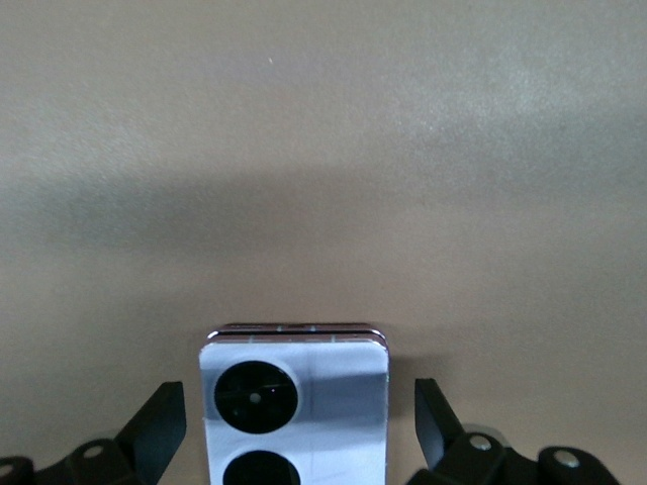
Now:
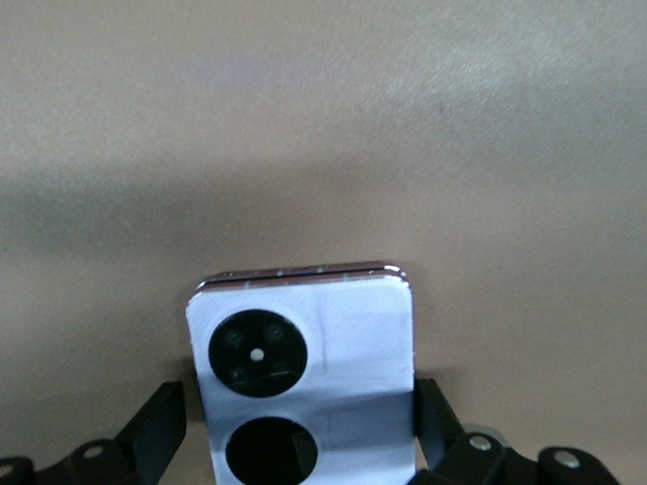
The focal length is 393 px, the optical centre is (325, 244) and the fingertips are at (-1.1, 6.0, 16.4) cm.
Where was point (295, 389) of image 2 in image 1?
[285, 428]
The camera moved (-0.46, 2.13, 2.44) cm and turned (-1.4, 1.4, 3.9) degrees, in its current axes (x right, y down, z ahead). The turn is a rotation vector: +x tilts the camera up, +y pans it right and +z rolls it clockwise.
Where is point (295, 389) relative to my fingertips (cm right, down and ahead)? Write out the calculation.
Same point in image 1: (285, 428)
Lens distortion: small
Corrected for the turn = (285, 428) rotated by (1.4, -1.4, -3.9) degrees = (288, 419)
Parallax in y = 419 - 389 = 30 px
Pixels from centre = 419 - 244 = 175 px
Depth = (focal length · move down - pixels from centre · move ahead) / parallax = (393 · 2.13 - 175 · 2.44) / 30 = (837.09 - 427) / 30 = 410.09 / 30 = 13.7 cm
Right of the camera = (x - centre x) · depth / focal length = (295 - 325) · 13.7 / 393 = -1.0 cm
Down from the camera = (y - centre y) · depth / focal length = (389 - 244) · 13.7 / 393 = 5.1 cm
Offset = (right, down, depth) - fingertips = (-1.0, 5.1, 13.7) - (-1.1, 6.0, 16.4) = (0.1, -0.9, -2.7) cm
Between the fingers? maybe
